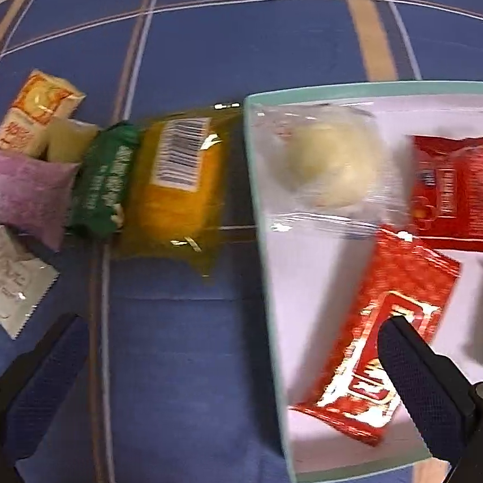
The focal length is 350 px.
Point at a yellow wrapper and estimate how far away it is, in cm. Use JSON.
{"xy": [178, 179], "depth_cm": 18.9}
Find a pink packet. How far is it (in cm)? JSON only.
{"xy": [24, 192], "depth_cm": 20.2}
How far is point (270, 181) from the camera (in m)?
0.192
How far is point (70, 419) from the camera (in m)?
0.184
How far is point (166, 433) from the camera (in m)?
0.177
